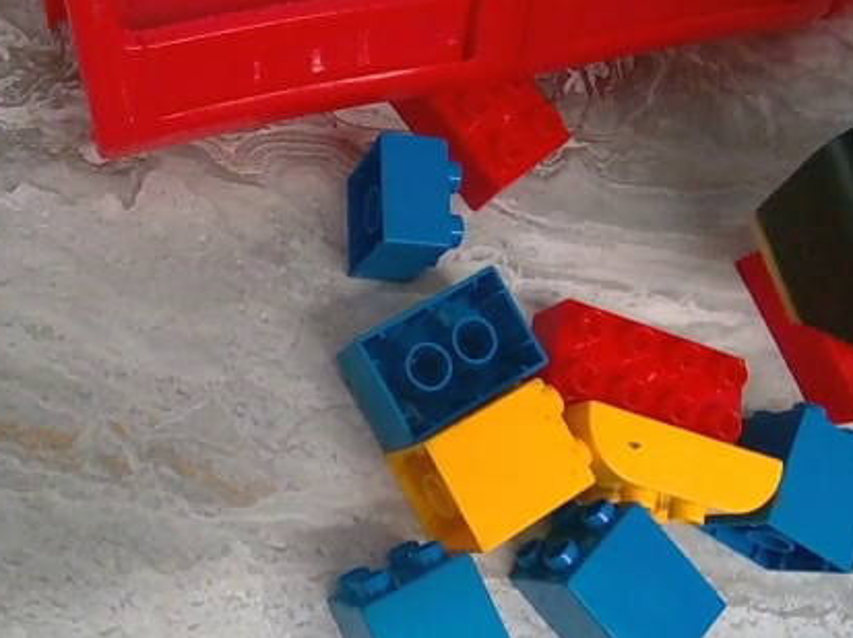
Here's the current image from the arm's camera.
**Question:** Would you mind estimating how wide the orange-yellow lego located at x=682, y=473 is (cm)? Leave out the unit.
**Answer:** 2.4

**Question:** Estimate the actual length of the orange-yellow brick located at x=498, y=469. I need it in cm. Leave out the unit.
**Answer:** 4.7

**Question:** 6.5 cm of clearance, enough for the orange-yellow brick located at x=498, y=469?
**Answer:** Yes

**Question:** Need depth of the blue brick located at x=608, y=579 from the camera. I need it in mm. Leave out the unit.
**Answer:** 210

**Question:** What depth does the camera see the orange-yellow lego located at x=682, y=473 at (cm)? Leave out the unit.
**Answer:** 22.0

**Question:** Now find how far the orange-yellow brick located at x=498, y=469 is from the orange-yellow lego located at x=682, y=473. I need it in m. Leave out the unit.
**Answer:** 0.055

